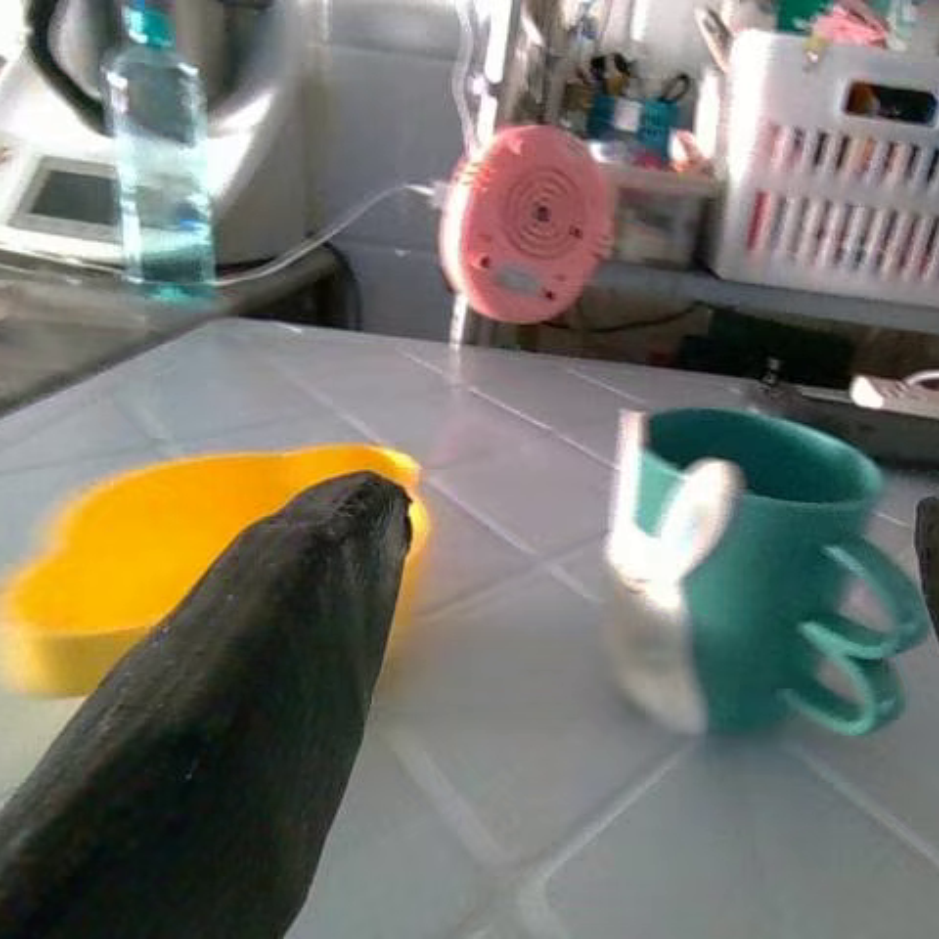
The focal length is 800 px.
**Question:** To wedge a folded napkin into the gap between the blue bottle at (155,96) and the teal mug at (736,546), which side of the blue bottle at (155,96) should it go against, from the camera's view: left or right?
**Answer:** right

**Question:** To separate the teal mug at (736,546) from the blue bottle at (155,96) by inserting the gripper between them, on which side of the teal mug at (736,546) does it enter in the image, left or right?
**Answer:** left

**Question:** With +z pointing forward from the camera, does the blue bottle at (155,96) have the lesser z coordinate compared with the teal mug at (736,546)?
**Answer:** no

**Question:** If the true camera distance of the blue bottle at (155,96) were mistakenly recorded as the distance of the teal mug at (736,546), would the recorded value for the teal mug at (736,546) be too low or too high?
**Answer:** too high

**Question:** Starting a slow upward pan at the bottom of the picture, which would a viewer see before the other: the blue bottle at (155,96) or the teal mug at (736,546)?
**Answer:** the teal mug

